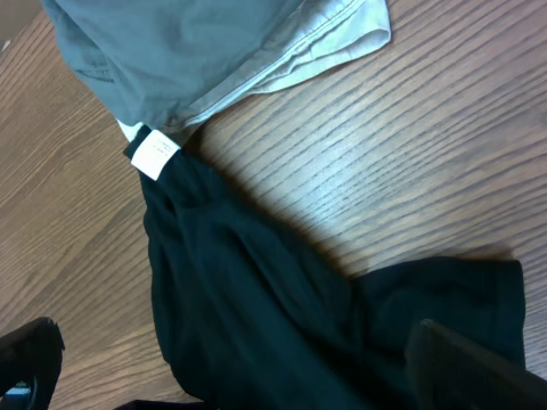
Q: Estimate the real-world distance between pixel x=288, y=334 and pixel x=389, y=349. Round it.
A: Around 3 inches.
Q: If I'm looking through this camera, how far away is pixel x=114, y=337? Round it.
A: Around 15 inches.
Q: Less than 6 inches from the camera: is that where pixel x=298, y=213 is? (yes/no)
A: No.
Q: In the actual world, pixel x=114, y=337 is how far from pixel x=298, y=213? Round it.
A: Around 10 inches.
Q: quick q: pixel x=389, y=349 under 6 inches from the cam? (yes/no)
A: No.
